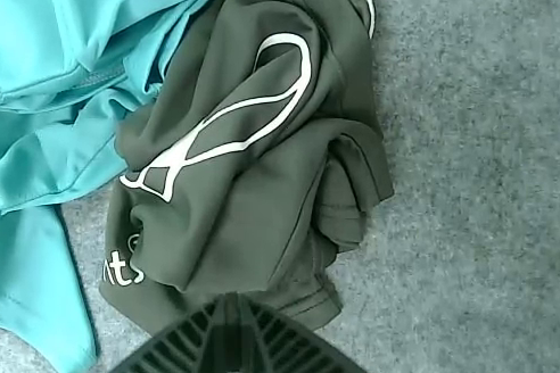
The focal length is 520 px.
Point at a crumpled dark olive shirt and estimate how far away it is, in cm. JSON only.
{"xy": [249, 165], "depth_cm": 20.8}
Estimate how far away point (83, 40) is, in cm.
21.3
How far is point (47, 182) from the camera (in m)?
0.237
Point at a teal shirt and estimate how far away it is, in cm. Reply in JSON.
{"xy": [22, 107], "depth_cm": 22.7}
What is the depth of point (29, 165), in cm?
23.5
